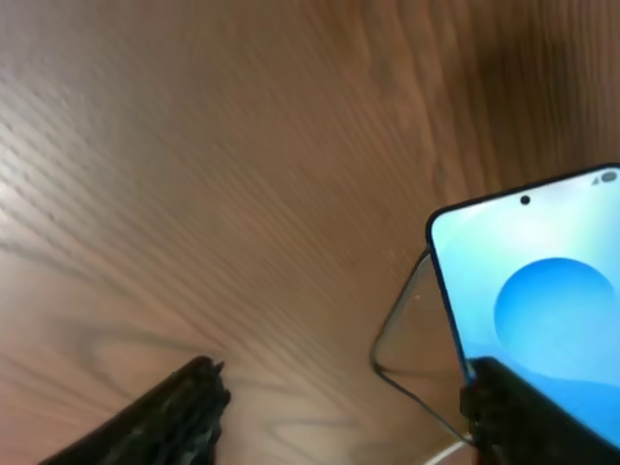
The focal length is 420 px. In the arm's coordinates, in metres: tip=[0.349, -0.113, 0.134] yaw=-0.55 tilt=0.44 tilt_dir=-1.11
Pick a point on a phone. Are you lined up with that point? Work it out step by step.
Phone: at (545, 252)
Going straight down, the gripper lands at: (229, 128)
Gap right in the picture ≈ 0.089 m
Gap up in the picture ≈ -0.011 m
Picture right, in the arm's axes = (cos(yaw), sin(yaw)) = (cos(-0.55), sin(-0.55)) = (0.853, -0.523)
Picture up, in the arm's axes = (-sin(yaw), cos(yaw)) = (0.523, 0.853)
Move = gap right × picture right + gap up × picture up = 0.089 × (0.853, -0.523) + (-0.011) × (0.523, 0.853) = (0.070, -0.056) m
Goal = tip + move = (0.349, -0.113) + (0.070, -0.056) = (0.419, -0.169) m
Distance to move = √(0.070² + (-0.056)²) = 0.090 m
Lined up (within 0.02 m)? 0.090 ≥ 0.02, so no
